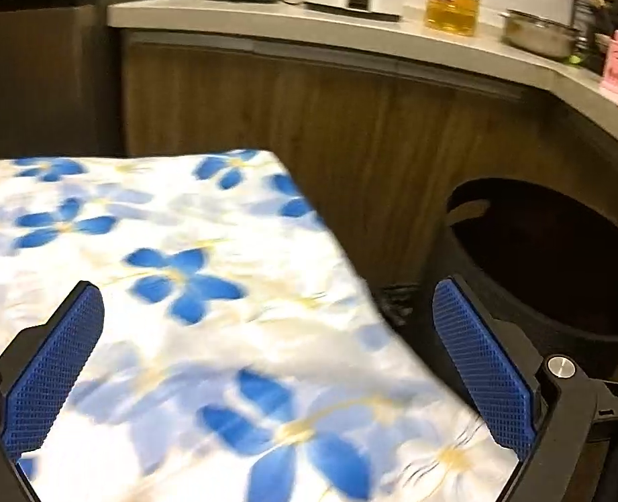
The bin at (x=556, y=268) has a depth from the camera of 15.6 inches.
The flowered cloth at (x=39, y=281) has a depth from the camera of 10.5 inches.
The surface at (x=515, y=366) has a depth from the camera of 3.1 inches.
The surface at (x=314, y=5) has a depth from the camera of 36.7 inches.
The surface at (x=565, y=366) has a depth from the camera of 2.9 inches.
The surface at (x=85, y=324) has a depth from the camera of 3.8 inches.
